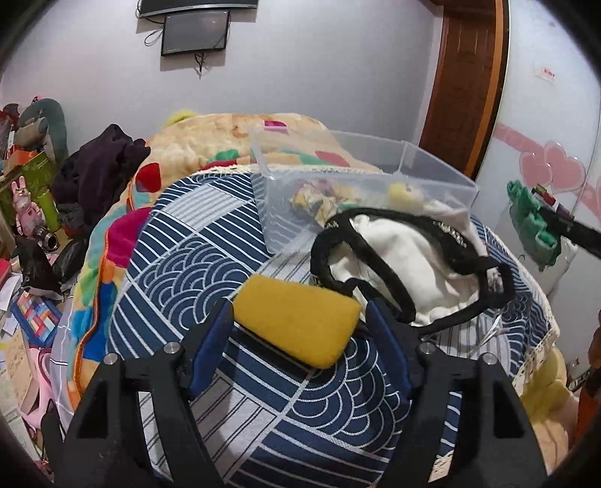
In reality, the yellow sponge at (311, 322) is 1.4 in wide.
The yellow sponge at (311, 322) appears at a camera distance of 4.3 in.
